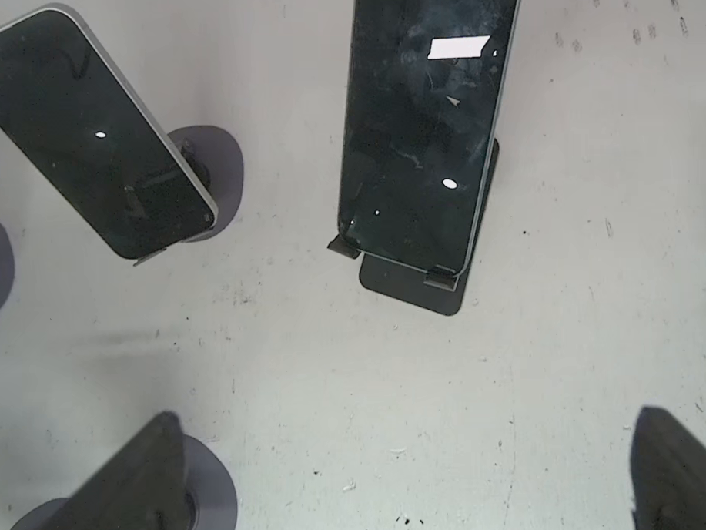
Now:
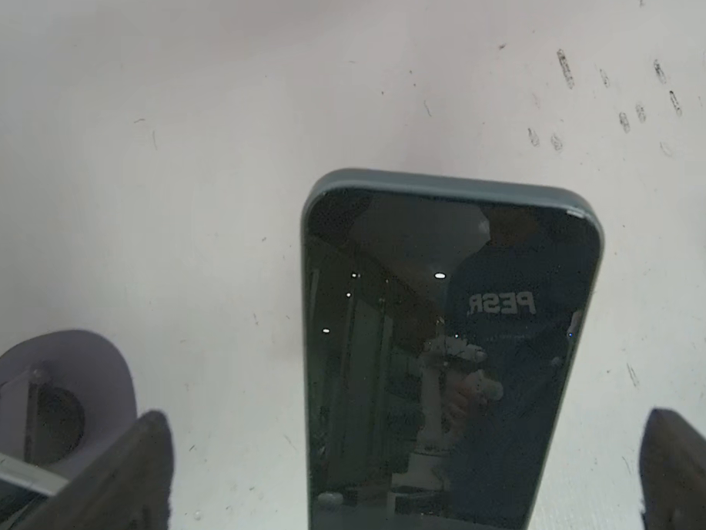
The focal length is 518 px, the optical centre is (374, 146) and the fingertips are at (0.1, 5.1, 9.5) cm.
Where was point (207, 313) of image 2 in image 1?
[299, 130]
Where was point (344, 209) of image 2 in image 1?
out of view
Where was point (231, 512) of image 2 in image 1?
[292, 263]
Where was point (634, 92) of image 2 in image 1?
[649, 15]
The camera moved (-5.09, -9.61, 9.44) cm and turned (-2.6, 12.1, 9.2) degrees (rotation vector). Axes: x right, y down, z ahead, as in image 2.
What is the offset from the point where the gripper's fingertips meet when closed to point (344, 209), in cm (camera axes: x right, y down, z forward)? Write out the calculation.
Same point in image 1: out of view, so can't triangulate
Depth by eye ≈ 12.5 cm
Right of the camera = (x - centre x) · depth / focal length = (344 - 374) · 12.5 / 518 = -0.7 cm
Down from the camera = (y - centre y) · depth / focal length = (209 - 146) · 12.5 / 518 = 1.5 cm
Offset = (right, down, depth) - fingertips = (-0.7, 1.5, 12.5) - (0.1, 5.1, 9.5) = (-0.8, -3.6, 3.0) cm
Would the fingertips close on that exact spot? no
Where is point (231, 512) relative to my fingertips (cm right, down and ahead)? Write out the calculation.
Same point in image 1: (292, 263)
Lens distortion: small
With the camera's turn undone = (292, 263) rotated by (2.6, -12.1, -9.2) degrees = (195, 265)
Parallax in y = 265 - 512 = -247 px
Pixels from centre = 265 - 146 = 119 px
Depth = (focal length · move down - pixels from centre · move ahead) / parallax = (518 · (-9.61) - 119 · 9.44) / (-247) = (-4977.98 - 1123.36) / (-247) = -6101.34 / (-247) = 24.7 cm
Right of the camera ≈ -6.9 cm
Down from the camera ≈ 16.4 cm
Offset = (right, down, depth) - fingertips = (-6.9, 16.4, 24.7) - (0.1, 5.1, 9.5) = (-7.0, 11.3, 15.2) cm
Would the fingertips close on that exact spot? no
